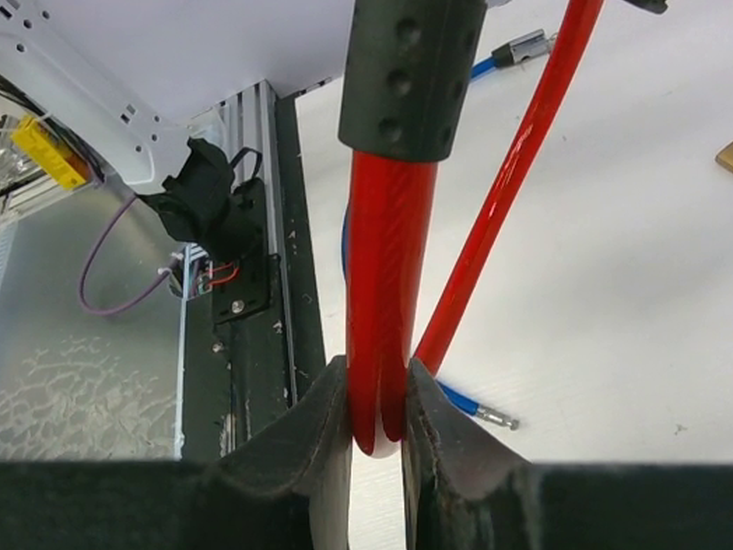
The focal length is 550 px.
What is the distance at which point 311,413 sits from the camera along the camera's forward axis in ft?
0.329

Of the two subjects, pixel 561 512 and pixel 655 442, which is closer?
pixel 561 512

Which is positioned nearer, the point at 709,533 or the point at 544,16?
the point at 709,533

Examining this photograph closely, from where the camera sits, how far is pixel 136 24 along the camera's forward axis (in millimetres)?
741

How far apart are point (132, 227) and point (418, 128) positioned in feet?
2.507

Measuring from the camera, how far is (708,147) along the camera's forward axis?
48.6 cm

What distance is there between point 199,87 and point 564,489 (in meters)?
0.886

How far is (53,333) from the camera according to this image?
0.714 m

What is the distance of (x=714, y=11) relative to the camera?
22.27 inches

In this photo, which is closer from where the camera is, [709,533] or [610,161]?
[709,533]

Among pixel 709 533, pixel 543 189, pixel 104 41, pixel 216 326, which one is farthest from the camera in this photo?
pixel 104 41

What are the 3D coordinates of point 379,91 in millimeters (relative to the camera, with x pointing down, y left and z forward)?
(-25, -2, 77)

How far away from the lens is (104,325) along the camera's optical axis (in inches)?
26.83

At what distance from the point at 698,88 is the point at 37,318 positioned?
2.729 feet

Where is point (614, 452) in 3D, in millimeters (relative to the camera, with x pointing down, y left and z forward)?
(130, -181, 387)

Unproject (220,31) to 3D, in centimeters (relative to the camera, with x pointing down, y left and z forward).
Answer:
(-33.1, 19.9, 76.5)

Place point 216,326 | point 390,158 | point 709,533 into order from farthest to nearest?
point 216,326
point 390,158
point 709,533

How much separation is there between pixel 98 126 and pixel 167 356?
0.848 ft

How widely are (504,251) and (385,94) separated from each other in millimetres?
454

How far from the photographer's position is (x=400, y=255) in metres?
0.092

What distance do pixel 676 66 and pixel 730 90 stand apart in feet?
0.202

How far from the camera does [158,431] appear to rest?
0.559 meters

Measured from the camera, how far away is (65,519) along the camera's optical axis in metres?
0.032
